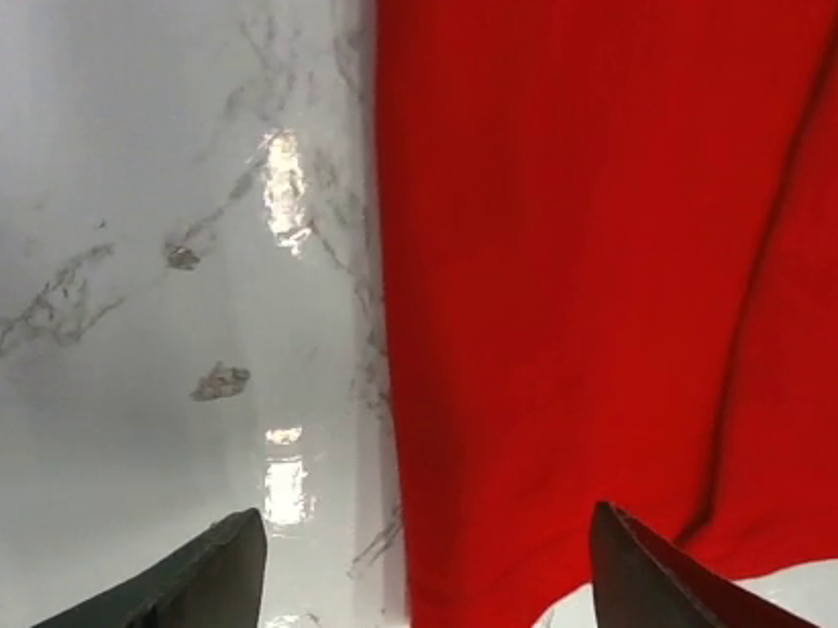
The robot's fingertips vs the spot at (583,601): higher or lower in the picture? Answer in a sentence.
The robot's fingertips are higher in the picture.
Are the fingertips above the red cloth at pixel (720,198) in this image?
No.
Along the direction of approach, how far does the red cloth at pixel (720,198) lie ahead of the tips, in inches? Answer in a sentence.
Measured along the approach axis, the fingertips are short of the red cloth at pixel (720,198) by 3.0 inches.
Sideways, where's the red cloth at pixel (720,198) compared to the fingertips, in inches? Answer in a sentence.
The horizontal offset in the image from the tool tip to the red cloth at pixel (720,198) is 2.7 inches to the right.
